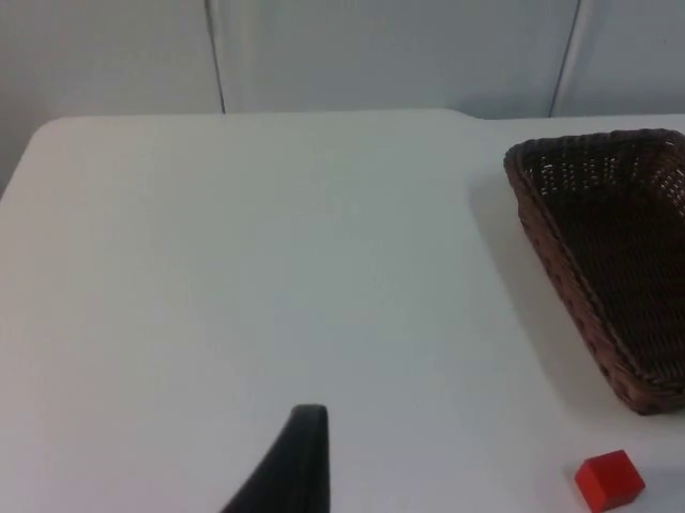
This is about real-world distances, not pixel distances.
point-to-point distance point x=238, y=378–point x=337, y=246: 17.0 centimeters.
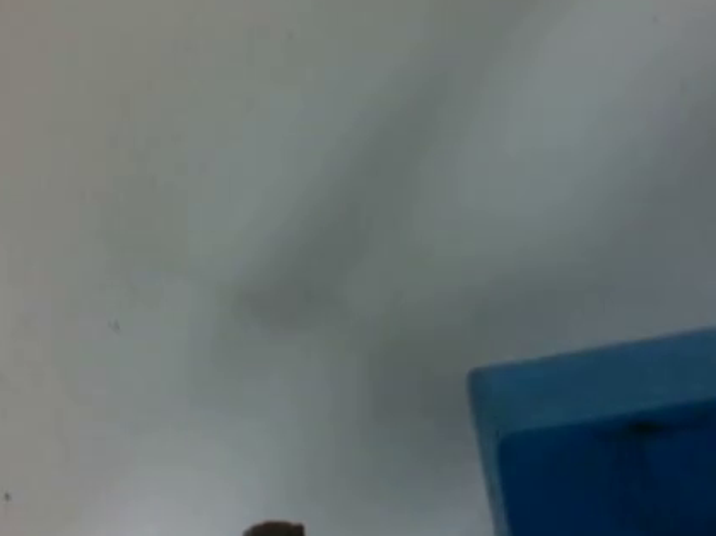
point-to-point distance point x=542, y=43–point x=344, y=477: 7.2 centimeters.
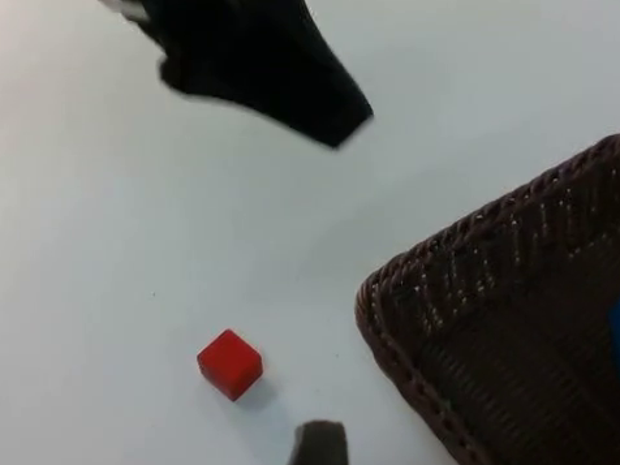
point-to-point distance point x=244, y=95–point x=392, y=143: 37.3 centimeters.
